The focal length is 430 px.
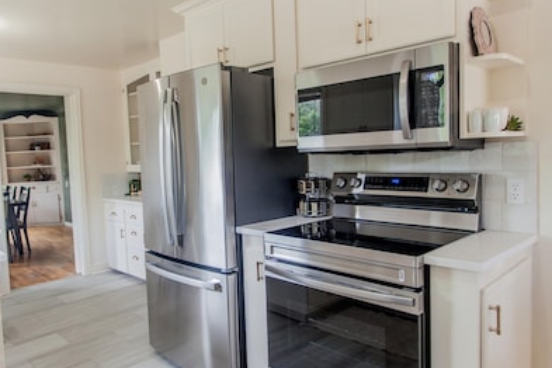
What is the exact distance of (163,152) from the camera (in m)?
2.46

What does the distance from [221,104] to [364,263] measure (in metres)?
1.07

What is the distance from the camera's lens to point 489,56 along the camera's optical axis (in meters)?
1.82

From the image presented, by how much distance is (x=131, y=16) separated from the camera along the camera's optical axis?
10.2ft

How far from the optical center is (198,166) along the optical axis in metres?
2.32

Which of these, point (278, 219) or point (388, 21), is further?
point (278, 219)

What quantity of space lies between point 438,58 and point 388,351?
1.18 metres

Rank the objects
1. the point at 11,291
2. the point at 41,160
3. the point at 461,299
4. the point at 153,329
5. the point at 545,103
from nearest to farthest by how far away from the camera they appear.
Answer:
the point at 461,299, the point at 545,103, the point at 153,329, the point at 11,291, the point at 41,160

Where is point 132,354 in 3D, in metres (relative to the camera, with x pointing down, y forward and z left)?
(1.16, 2.86, 0.98)

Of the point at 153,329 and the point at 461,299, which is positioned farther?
the point at 153,329

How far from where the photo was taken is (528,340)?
198cm

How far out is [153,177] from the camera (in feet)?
8.45

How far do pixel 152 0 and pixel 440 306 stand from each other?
2503mm

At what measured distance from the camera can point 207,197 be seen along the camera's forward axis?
2.31 meters

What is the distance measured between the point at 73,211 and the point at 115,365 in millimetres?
2601

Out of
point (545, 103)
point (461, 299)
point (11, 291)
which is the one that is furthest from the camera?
point (11, 291)

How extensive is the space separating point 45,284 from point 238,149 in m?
3.42

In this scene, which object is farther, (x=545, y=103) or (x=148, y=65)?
(x=148, y=65)

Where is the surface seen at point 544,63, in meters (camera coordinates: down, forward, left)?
(-0.50, 1.91, -1.11)

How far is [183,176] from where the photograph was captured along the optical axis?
2.38 metres

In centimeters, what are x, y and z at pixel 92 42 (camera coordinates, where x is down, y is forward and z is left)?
(-128, 375, 167)

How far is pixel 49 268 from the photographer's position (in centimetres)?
510

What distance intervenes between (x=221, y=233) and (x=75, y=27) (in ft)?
7.28
